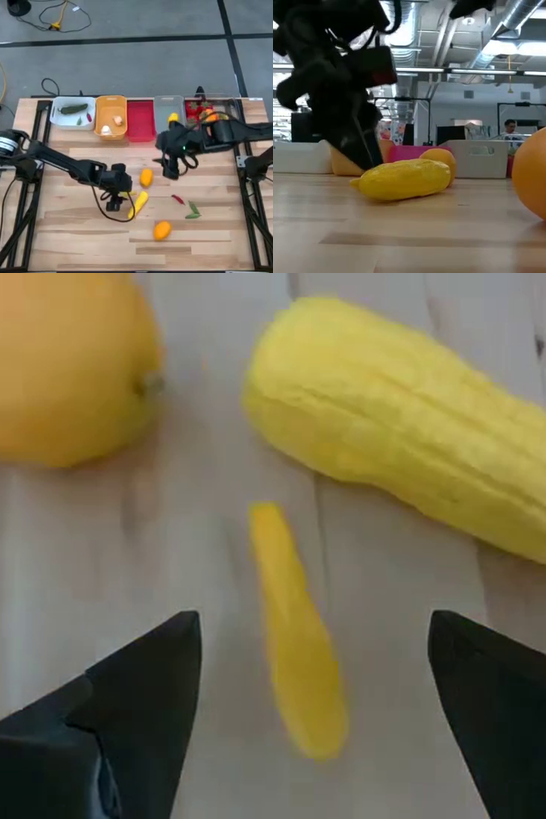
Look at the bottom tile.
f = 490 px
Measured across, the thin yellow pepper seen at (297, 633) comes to 1.5 cm.
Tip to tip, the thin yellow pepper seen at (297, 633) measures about 6.7 cm.
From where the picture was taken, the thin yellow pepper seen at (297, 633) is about 12.1 cm away.
